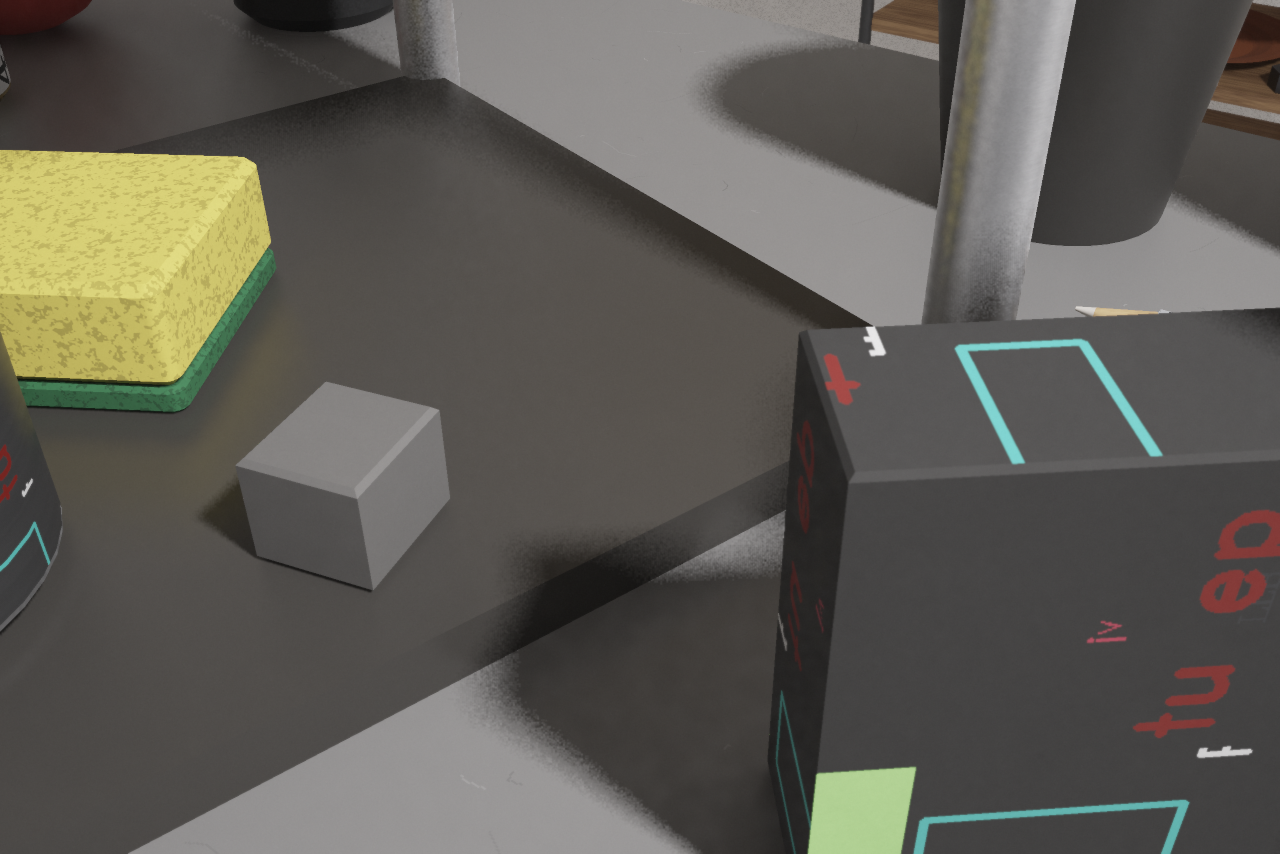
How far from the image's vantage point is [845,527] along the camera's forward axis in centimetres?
13.5

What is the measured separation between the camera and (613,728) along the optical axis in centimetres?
20.8

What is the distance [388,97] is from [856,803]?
0.289 m

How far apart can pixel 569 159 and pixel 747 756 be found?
0.651 feet

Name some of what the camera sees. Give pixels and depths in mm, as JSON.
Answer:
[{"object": "block", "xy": [345, 483], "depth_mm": 205}]

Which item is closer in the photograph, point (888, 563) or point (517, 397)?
point (888, 563)

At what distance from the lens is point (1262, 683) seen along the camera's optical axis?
155 mm

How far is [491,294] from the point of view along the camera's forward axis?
29.5cm

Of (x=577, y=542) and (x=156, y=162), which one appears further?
(x=156, y=162)

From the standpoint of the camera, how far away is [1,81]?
1.358 feet

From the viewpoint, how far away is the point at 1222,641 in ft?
0.492

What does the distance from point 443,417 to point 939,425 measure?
0.450 feet

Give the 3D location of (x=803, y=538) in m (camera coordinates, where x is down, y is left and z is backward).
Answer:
(0.014, -0.020, -0.160)

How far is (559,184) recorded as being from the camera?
1.119 ft

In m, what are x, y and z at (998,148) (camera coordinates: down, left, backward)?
(-0.049, -0.063, -0.228)

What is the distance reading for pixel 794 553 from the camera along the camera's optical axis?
16.7 centimetres

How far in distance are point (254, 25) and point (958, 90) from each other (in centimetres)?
33.1

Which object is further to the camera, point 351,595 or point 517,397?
point 517,397
